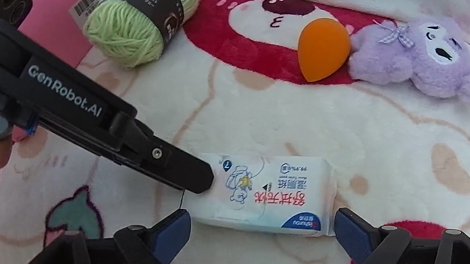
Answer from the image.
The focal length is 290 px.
The way the white tissue pack must go, vertically in the frame, to land at the green yarn ball is up.
Pushing the white tissue pack to the green yarn ball moves it, in depth from the camera, farther
The green yarn ball, compared to the white tissue pack, appears on the left side in the image.
